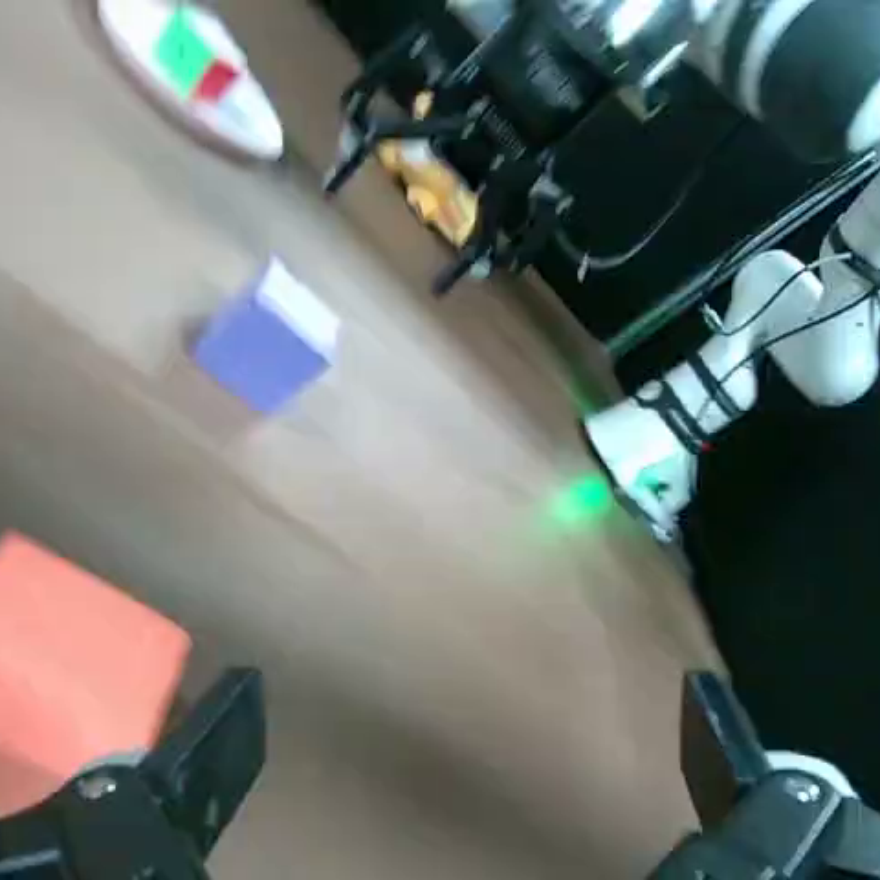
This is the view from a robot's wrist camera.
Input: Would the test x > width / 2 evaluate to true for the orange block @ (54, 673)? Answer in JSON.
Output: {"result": "no"}
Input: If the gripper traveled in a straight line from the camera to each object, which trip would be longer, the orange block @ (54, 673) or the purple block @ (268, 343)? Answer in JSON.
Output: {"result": "the purple block"}
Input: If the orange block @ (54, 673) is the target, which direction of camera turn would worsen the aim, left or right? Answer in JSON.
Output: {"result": "right"}
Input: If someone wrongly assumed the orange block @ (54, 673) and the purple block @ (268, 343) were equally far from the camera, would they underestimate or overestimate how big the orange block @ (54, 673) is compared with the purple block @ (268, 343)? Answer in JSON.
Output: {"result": "overestimate"}
